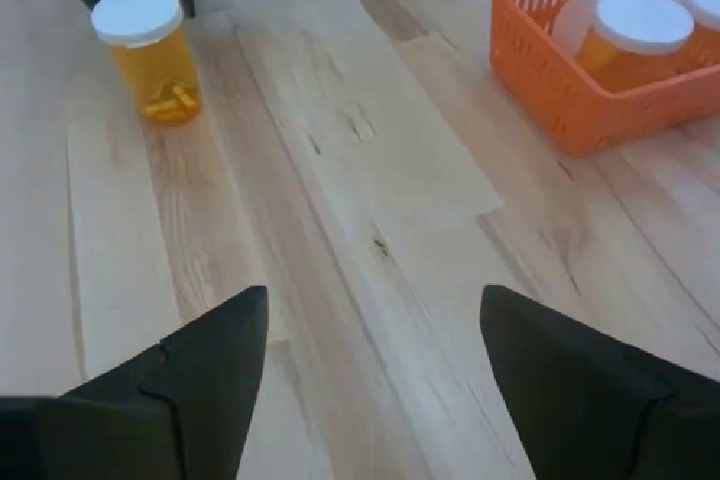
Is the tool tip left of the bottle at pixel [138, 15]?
no

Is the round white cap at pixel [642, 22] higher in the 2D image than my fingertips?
yes

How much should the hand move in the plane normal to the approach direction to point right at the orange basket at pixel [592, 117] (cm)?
right by 11.9; up by 2.3

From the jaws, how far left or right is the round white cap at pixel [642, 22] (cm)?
right by 14.4

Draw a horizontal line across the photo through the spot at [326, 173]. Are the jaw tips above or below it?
below

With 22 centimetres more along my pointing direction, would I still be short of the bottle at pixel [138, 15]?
no

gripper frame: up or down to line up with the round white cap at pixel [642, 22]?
up

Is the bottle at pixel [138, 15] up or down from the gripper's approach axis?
up

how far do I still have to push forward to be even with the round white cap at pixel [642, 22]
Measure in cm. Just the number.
15.7

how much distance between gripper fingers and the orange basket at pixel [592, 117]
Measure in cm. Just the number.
18.6

